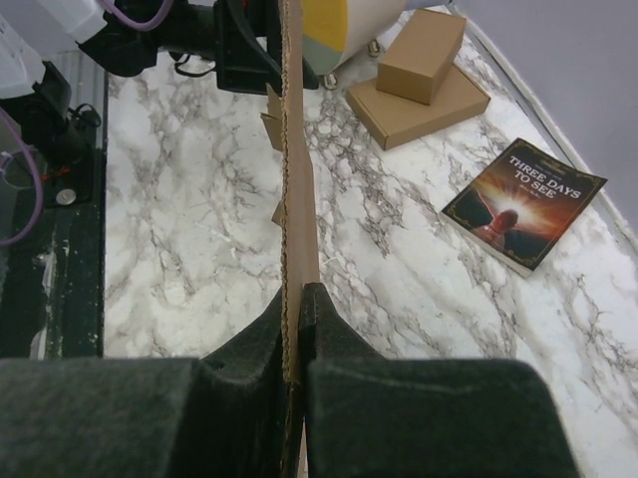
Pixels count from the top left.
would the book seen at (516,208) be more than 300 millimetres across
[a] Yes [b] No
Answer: [b] No
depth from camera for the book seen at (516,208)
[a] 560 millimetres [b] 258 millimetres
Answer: [a] 560 millimetres
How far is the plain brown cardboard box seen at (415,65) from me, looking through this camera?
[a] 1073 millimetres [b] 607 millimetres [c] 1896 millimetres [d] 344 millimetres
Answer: [b] 607 millimetres
